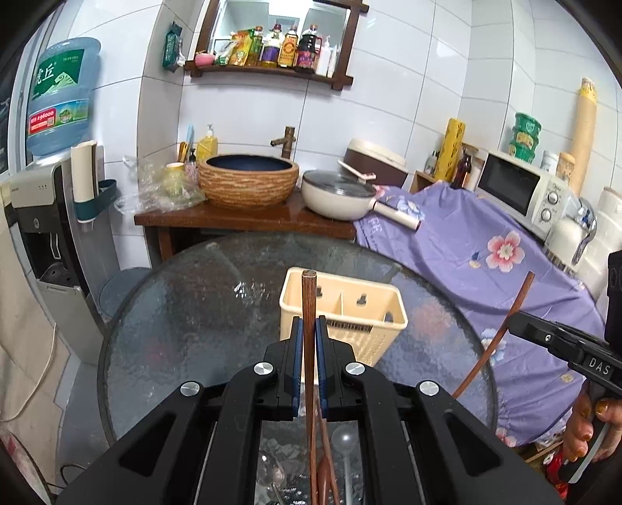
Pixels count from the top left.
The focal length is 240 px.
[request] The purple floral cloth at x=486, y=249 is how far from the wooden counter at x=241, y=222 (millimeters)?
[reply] The 3D distance between the wooden counter at x=241, y=222 and the purple floral cloth at x=486, y=249 comes to 890mm.
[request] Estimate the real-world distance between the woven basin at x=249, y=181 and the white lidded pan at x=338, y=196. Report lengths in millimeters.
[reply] A string stretched from the woven basin at x=249, y=181 to the white lidded pan at x=338, y=196 would measure 295mm.
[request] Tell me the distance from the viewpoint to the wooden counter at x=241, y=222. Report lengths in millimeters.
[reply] From where the picture was taken, the wooden counter at x=241, y=222 is about 737mm away.
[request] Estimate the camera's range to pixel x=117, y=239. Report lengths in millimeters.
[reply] The photo places pixel x=117, y=239 at a depth of 737mm.
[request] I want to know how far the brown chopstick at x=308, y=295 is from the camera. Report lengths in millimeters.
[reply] Seen from the camera, the brown chopstick at x=308, y=295 lies at a depth of 115mm.
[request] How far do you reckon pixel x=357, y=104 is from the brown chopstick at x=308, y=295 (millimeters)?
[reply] Straight-line distance, pixel x=357, y=104 to the brown chopstick at x=308, y=295: 1187mm.
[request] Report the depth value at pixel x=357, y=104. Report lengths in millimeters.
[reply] In camera coordinates, pixel x=357, y=104 has a depth of 973mm.
